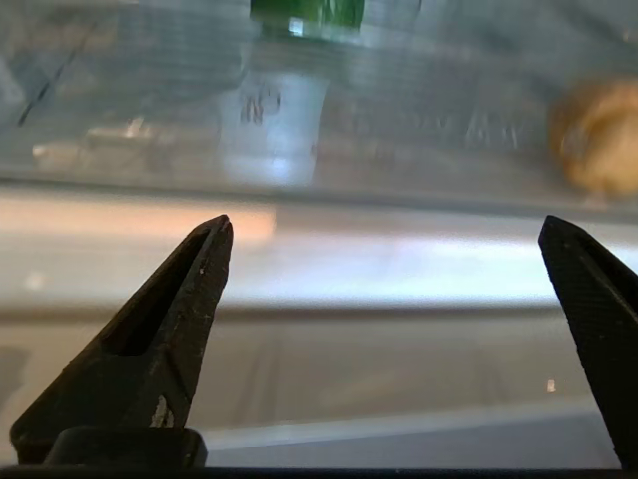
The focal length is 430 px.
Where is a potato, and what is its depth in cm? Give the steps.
Pixel: (610, 136)
Edge pixels: (610, 78), (610, 195)
Size in the image = 195 - 78 = 117 px
Real size ~ 6.6 cm
Distance = focal length * real size / size in the image = 430 * 6.6 / 117 = 24.3 cm
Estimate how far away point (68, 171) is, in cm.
18.6
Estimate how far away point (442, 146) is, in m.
0.226
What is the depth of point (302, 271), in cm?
22.2
